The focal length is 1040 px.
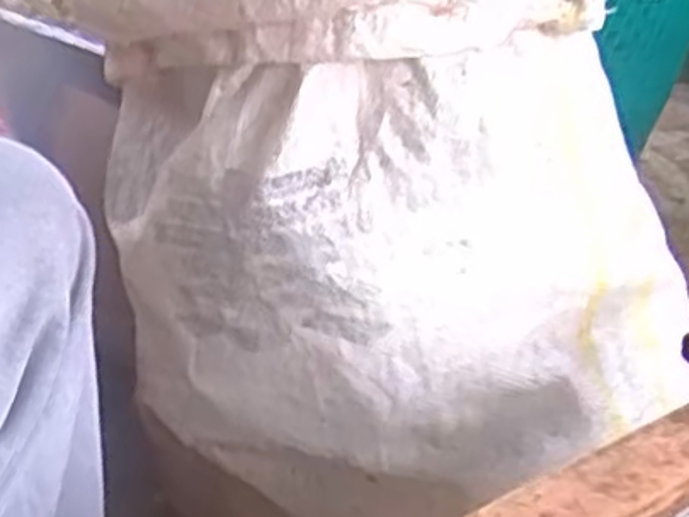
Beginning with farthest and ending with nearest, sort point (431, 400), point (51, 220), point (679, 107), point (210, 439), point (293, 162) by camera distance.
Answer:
point (679, 107) > point (210, 439) > point (431, 400) > point (293, 162) > point (51, 220)

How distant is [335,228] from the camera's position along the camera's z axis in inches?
19.91

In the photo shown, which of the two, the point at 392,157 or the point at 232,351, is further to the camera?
the point at 232,351

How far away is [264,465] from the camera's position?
62.1 cm

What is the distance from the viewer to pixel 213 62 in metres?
0.512

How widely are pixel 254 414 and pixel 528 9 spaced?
26.3 cm

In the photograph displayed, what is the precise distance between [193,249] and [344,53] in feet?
0.449

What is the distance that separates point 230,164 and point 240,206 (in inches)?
0.88

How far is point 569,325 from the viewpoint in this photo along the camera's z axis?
0.607 m

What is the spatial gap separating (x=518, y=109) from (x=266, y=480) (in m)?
0.266

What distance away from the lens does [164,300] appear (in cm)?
58.6

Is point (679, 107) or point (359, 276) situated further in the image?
point (679, 107)

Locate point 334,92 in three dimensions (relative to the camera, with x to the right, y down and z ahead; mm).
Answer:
(-5, -79, 494)

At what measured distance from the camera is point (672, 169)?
1.665 meters

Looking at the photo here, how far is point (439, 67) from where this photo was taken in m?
0.493

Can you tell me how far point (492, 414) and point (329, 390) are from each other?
3.94 inches

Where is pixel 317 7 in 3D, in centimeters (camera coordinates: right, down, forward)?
(-1.2, -11.4, 47.3)

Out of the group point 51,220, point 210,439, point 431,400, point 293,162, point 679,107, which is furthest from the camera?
point 679,107

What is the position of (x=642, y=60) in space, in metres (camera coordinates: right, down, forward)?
(0.375, -0.252, 1.359)

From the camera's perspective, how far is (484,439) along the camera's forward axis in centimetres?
60.0

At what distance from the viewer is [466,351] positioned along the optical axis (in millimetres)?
559

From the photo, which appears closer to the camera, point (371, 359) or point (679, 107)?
point (371, 359)

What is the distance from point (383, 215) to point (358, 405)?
108 mm
